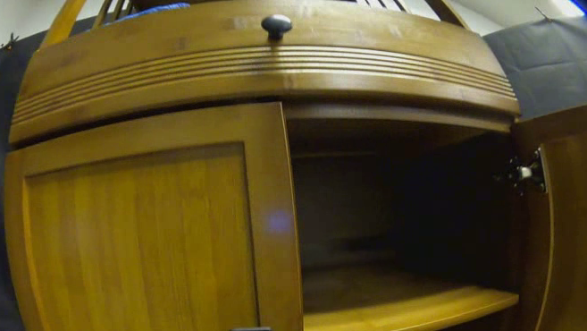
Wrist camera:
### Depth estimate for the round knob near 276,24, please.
223 millimetres

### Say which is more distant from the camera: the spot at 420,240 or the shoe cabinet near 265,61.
the spot at 420,240

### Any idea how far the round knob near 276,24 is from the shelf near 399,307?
334 millimetres

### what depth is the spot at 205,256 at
193 millimetres

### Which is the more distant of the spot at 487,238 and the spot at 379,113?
the spot at 487,238

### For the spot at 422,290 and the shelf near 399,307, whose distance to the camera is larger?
the spot at 422,290

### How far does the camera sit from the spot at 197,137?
210 millimetres

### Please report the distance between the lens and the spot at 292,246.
203 millimetres

